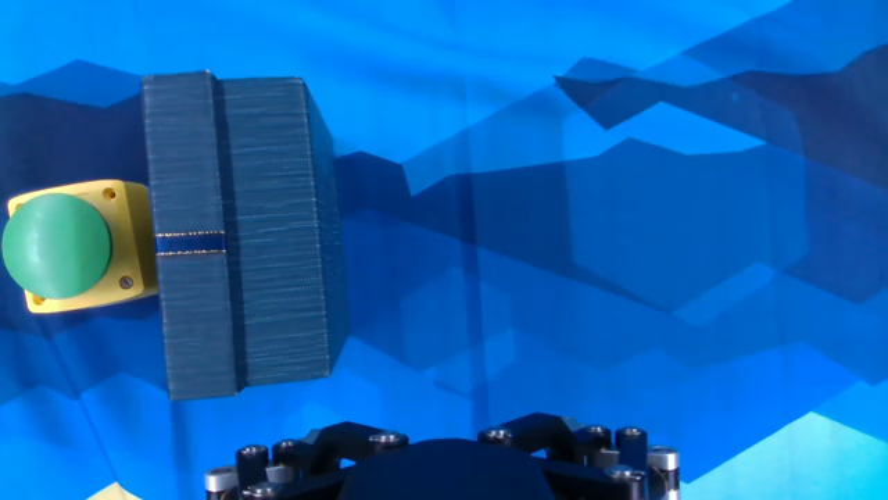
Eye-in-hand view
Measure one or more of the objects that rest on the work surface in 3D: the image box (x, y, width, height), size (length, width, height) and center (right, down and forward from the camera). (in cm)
- dark blue box: [143, 72, 205, 328]; [14.7, 7.5, 15.1]; [-9.7, -0.9, 36.8] cm

